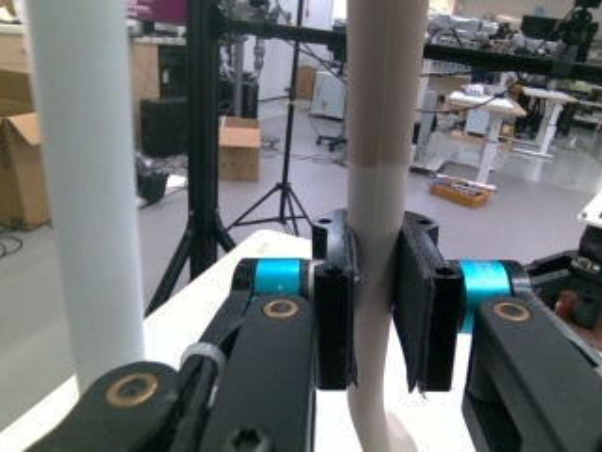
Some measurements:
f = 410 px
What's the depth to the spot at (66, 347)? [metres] Roughly 1.321 metres from the viewpoint.
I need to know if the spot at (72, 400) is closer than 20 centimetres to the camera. no
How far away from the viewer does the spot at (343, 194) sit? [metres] It's roughly 2.765 metres from the lens.
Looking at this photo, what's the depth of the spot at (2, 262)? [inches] Roughly 67.0 inches.
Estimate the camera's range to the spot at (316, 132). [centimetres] Around 432.0 centimetres.
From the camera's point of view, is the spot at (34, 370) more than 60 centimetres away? yes
